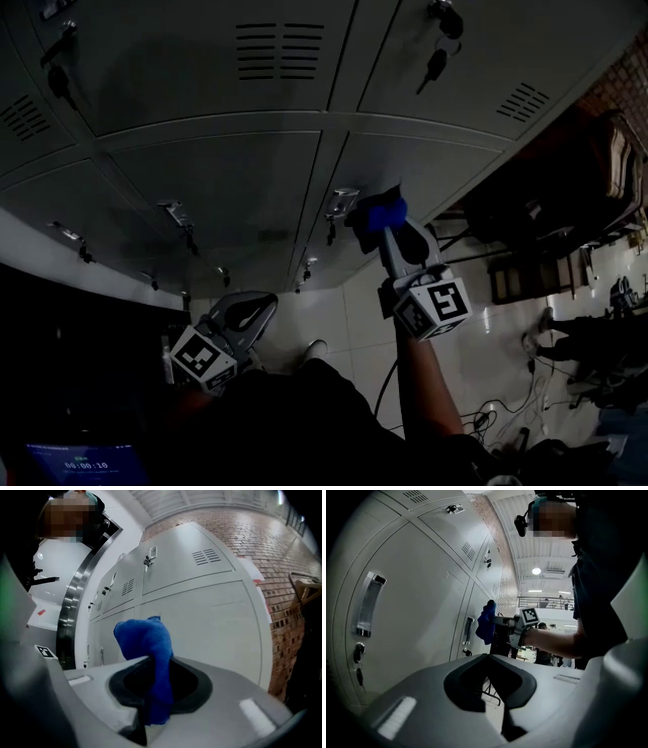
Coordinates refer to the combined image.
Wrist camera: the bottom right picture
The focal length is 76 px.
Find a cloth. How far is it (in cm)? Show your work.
Location: (486, 623)
Edges: (483, 640), (490, 599)
Apparent span = √((490 − 483)² + (640 − 599)²) = 42 px
Real span ≈ 15.9 cm
Distance = focal length × real span ÷ apparent span = 76 × 15.9 ÷ 42 = 28.8 cm
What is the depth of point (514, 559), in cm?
364.6
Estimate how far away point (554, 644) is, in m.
0.21
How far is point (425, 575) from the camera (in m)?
0.13
